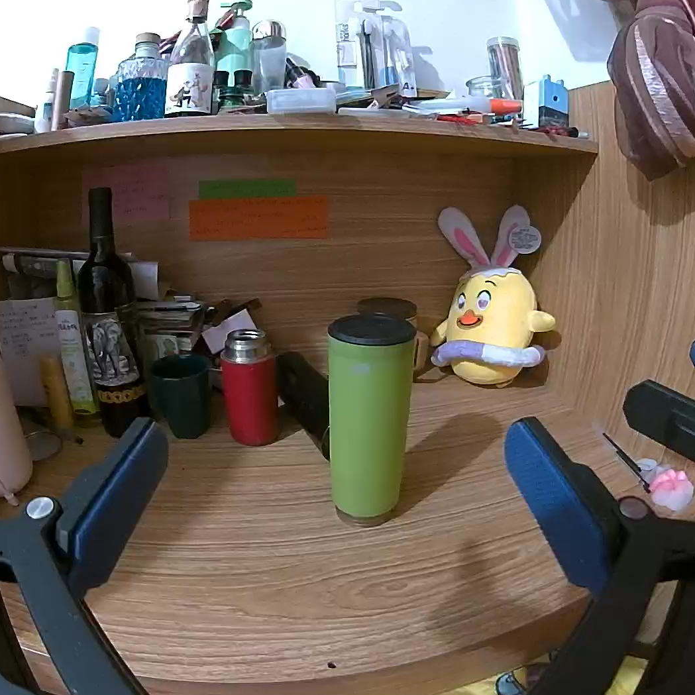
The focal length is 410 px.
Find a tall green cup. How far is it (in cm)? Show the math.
Position in the image: (369, 421)
Edges: (329, 415), (408, 421)
Span in the image = √((408 − 329)² + (421 − 415)²) = 79 px
Actual span ≈ 6.1 cm
Distance from the camera = focal length × actual span ÷ span in the image = 410 × 6.1 ÷ 79 = 31.7 cm
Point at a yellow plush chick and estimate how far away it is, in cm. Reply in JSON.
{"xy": [493, 335], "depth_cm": 54.0}
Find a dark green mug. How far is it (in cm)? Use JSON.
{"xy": [182, 396], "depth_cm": 42.8}
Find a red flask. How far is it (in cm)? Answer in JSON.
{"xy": [250, 386], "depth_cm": 42.6}
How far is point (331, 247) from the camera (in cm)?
62.5
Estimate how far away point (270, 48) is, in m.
0.43
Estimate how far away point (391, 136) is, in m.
0.42
